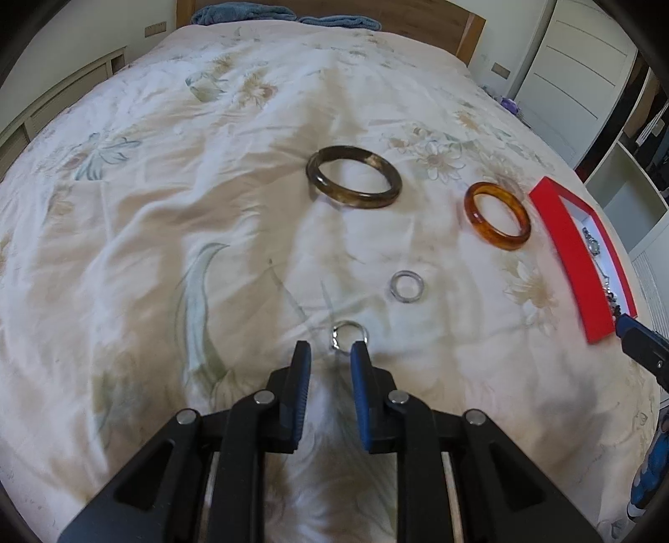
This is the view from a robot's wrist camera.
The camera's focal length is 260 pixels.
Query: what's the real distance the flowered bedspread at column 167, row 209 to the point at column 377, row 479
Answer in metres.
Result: 0.190 m.
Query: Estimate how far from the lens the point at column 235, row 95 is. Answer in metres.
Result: 0.253 m.
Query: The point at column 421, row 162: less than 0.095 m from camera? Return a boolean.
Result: False
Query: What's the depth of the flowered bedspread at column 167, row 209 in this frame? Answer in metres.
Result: 0.129 m.
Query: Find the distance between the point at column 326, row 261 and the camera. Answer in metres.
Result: 0.155 m.
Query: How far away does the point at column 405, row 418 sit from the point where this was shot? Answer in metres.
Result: 0.067 m.
